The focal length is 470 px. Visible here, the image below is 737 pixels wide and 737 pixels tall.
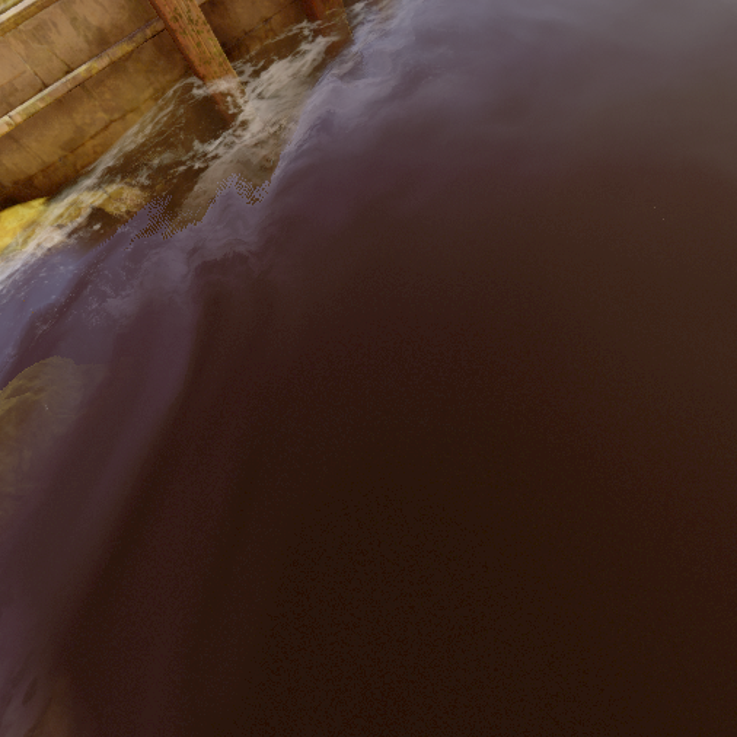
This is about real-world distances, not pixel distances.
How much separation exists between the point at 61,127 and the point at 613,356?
21.6 ft

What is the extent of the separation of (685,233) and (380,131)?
12.3 ft

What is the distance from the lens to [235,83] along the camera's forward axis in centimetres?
591

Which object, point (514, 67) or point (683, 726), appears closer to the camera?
point (683, 726)

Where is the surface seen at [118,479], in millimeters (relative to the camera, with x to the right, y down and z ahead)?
(-1945, 866, 3651)

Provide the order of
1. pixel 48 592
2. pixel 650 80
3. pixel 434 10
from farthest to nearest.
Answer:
1. pixel 434 10
2. pixel 650 80
3. pixel 48 592

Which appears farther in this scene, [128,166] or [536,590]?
[128,166]

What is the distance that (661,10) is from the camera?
16.3 ft

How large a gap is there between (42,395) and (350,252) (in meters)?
3.04

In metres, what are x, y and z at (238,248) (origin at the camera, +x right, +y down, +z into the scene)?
(-1.48, -1.37, 5.30)

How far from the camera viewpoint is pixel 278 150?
6.42 metres

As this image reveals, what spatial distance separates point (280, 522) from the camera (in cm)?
309

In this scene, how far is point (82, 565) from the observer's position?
3423 millimetres

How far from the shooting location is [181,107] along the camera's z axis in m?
6.14

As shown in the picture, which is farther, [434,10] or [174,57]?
[434,10]

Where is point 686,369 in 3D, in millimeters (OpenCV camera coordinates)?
(1848, 2, 2696)

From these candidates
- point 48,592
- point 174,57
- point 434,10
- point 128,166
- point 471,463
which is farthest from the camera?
point 434,10

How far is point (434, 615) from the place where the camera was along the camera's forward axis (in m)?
2.44

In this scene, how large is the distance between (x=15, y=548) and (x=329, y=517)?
93.9 inches

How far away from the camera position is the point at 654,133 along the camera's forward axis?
12.9 ft

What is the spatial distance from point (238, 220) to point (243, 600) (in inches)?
172

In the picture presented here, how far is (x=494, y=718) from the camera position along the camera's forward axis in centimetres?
212

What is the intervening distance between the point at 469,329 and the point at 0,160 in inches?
234
